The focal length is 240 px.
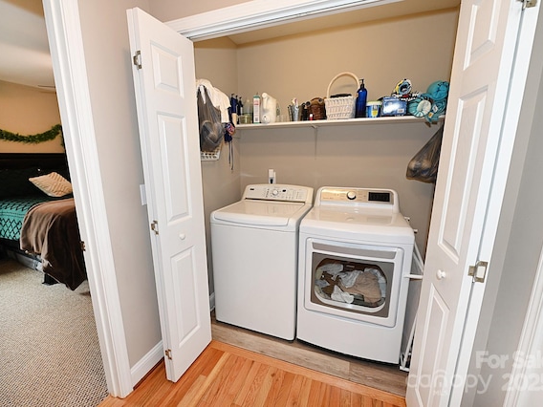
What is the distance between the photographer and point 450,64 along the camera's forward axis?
1.83 m

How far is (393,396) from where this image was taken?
1444 mm

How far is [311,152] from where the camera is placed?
2306mm

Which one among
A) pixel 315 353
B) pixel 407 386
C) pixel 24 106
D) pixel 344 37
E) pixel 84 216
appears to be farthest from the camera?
pixel 24 106

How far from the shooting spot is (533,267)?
825mm

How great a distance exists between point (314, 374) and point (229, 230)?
1.11 meters

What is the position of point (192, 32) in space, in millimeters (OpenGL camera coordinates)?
(-447, 965, -1366)

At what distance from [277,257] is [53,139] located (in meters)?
4.88

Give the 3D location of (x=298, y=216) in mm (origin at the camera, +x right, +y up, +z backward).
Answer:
(193, -92, -1731)

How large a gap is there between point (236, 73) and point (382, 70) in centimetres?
136

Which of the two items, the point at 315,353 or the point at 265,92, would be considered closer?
the point at 315,353

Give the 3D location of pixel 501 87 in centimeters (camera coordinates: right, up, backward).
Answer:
(64, 32, -68)

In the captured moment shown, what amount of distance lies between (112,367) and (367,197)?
2017 mm

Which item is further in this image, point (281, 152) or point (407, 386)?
point (281, 152)

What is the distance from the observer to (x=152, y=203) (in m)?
1.25

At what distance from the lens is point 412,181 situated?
6.67ft

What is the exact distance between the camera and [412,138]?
77.9 inches

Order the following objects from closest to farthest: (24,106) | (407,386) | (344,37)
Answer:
(407,386) < (344,37) < (24,106)

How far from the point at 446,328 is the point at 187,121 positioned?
62.7 inches

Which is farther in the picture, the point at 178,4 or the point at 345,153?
the point at 345,153

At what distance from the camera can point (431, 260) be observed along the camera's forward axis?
1130 millimetres

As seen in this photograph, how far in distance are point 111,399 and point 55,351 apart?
2.37ft

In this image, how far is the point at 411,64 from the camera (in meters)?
1.92
